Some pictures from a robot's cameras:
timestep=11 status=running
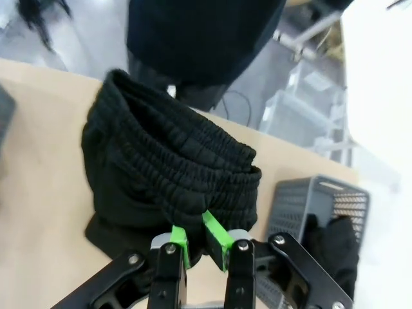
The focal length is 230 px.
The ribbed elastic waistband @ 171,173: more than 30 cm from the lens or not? no
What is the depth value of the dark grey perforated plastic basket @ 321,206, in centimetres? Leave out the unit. 56.0
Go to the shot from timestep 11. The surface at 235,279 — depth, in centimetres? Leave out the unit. 8.2
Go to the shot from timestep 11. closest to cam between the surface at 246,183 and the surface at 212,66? surface at 246,183
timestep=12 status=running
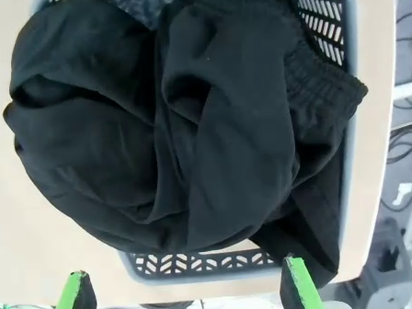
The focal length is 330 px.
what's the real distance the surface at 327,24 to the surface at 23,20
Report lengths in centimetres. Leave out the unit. 31.2
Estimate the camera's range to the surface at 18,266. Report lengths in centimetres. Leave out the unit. 51.9
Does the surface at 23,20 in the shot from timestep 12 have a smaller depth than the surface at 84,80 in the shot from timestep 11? yes
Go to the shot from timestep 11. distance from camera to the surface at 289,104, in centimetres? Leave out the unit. 154.4
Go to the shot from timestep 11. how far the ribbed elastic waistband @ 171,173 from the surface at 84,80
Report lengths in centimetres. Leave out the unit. 40.7
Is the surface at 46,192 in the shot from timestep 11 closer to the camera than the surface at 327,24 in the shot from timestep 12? no
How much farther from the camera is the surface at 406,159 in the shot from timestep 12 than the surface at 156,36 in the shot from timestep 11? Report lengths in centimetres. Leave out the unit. 101.1
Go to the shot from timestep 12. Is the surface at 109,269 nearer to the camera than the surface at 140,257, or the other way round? surface at 140,257
